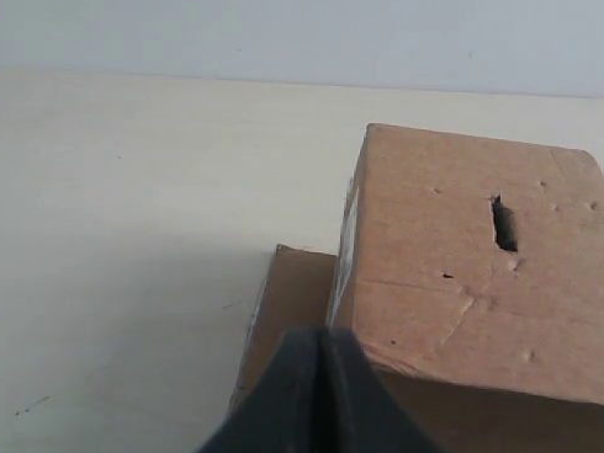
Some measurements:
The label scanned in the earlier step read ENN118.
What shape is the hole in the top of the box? A narrow, elongated slot
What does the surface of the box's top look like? Worn, with scuffs and small tears
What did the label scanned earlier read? The label read ENN118.
From this vantage point, how far off is the box located at [518, 312]? (in m) No need to be exact. 0.24
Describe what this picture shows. A worn brown cardboard box sits on a pale surface, with a dark, blurry shape in front of it at the bottom of the view.
